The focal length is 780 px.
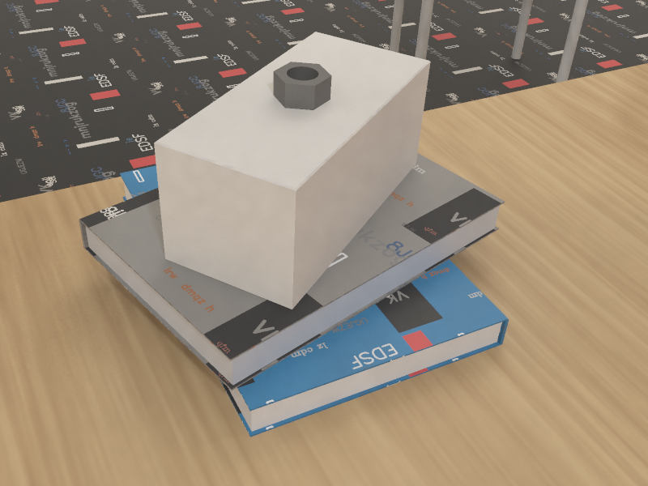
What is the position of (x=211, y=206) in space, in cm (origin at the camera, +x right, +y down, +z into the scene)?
(-5.3, -1.7, 36.4)

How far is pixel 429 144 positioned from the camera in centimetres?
59.1

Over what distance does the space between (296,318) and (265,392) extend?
0.038 meters

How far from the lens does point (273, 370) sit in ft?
1.223

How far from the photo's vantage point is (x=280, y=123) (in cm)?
37.9

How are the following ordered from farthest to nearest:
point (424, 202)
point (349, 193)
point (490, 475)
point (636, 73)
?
point (636, 73) > point (424, 202) > point (349, 193) > point (490, 475)

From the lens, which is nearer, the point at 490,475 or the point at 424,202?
the point at 490,475

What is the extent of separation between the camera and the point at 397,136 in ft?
1.431

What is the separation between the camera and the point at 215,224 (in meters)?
0.369

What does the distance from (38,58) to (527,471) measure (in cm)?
216.2

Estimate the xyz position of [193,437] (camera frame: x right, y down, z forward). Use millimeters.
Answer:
(-61, 91, 363)

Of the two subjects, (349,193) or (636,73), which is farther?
(636,73)

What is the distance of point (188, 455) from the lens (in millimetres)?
355

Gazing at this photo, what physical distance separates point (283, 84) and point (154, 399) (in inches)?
6.60

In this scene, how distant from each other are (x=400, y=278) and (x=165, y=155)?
0.144 m

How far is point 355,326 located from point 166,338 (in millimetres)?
102

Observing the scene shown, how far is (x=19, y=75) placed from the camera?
2124 millimetres

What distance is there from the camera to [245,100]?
0.396 metres

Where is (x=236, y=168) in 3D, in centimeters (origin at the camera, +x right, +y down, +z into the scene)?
(-3.9, -3.3, 34.4)

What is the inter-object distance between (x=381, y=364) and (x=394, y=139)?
129mm

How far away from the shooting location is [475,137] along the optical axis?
60.3 cm

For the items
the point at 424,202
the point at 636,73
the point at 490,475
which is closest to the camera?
the point at 490,475
